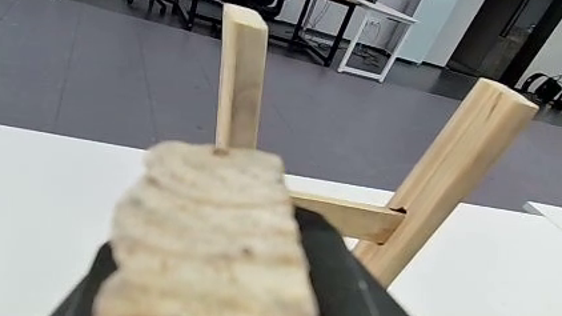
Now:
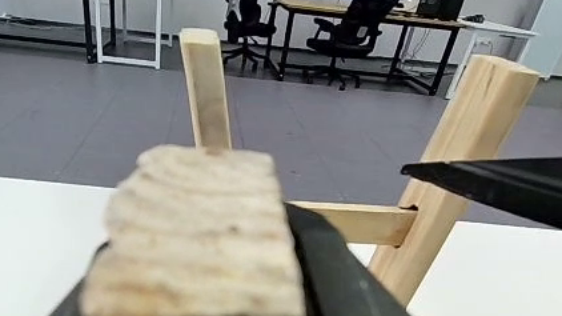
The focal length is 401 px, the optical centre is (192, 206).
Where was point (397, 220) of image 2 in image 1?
moved
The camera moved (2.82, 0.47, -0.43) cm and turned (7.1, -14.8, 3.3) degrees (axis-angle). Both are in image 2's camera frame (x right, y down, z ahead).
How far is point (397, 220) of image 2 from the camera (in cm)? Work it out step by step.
In image 1: it moved, so can't triangulate
Depth by eye ≈ 22.2 cm
